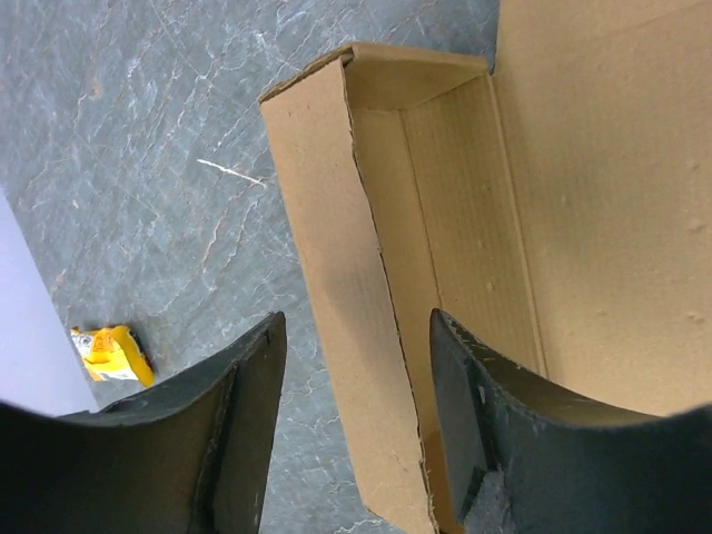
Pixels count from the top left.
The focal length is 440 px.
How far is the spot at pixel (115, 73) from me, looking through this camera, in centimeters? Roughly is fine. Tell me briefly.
Depth: 35 cm.

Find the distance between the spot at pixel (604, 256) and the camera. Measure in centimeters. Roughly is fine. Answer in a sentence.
The camera is 20 cm from the spot at pixel (604, 256).

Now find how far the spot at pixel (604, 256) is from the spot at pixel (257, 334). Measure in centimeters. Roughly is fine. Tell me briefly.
Looks like 16 cm.

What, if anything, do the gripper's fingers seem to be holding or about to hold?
Apparently a side of the cardboard

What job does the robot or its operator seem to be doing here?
Handling or folding a cardboard box

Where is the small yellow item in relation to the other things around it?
The small yellow item is on the grey surface, next to a pale, smooth-looking object at the left edge.

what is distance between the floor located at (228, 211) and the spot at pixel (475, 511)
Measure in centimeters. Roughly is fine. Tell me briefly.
approx 27 cm

